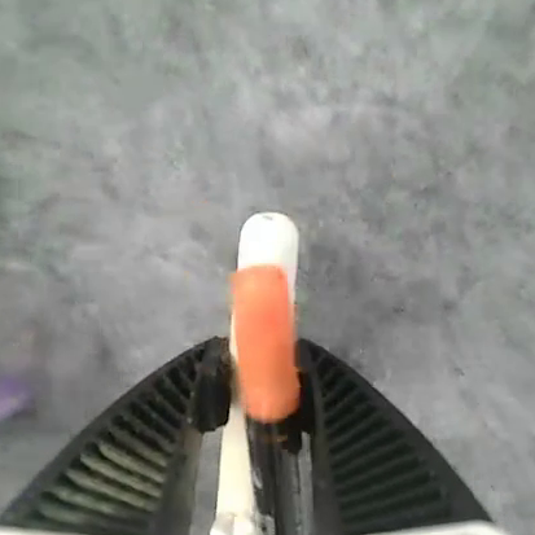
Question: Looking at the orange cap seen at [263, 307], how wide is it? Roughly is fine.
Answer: 1 centimeter

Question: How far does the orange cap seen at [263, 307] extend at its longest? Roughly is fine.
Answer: 3 centimeters

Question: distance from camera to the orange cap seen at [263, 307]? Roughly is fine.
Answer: 11 centimeters

